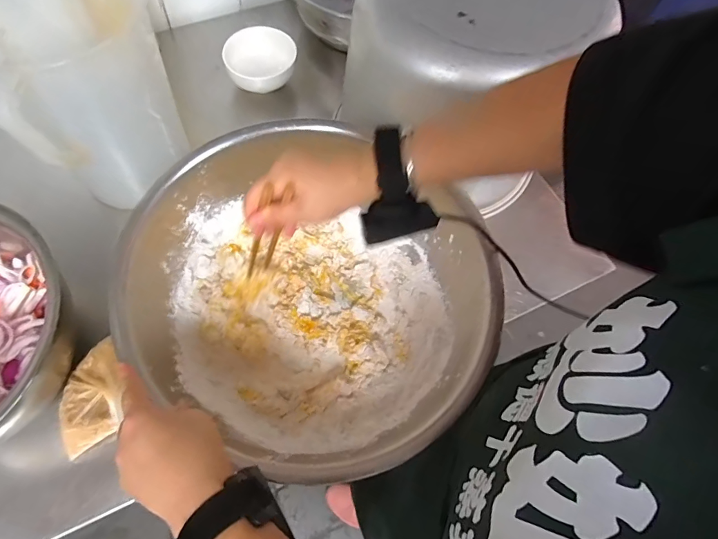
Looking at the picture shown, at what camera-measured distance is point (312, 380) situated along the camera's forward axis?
0.496 m

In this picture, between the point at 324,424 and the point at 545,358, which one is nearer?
the point at 545,358

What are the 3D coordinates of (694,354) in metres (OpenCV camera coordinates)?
(0.146, 0.037, 0.197)

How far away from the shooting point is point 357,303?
0.553m

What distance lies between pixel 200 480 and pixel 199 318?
0.910 feet

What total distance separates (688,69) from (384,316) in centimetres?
39.2

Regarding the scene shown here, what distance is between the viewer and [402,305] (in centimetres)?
55.7

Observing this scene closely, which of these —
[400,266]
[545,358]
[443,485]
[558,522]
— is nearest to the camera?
[558,522]

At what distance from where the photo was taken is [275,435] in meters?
0.429

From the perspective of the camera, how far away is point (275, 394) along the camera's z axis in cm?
46.2

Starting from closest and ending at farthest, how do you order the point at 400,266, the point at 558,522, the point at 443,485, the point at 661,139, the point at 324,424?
the point at 558,522 → the point at 661,139 → the point at 443,485 → the point at 324,424 → the point at 400,266

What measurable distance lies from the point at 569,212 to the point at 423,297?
0.798 feet

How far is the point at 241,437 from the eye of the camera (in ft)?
1.347

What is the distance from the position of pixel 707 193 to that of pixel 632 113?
63 mm

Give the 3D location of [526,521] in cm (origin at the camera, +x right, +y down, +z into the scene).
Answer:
(8.1, 12.5, 21.1)

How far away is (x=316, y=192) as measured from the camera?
0.349 metres

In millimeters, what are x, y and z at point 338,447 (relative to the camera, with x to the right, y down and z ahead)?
(-24, 187, 424)

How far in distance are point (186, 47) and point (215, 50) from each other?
6.0cm

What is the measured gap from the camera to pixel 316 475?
0.348m

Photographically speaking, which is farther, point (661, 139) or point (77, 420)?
point (77, 420)

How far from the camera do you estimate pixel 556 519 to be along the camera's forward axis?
7.84 inches

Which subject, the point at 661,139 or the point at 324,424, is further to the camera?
the point at 324,424

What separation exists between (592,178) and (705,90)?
71mm
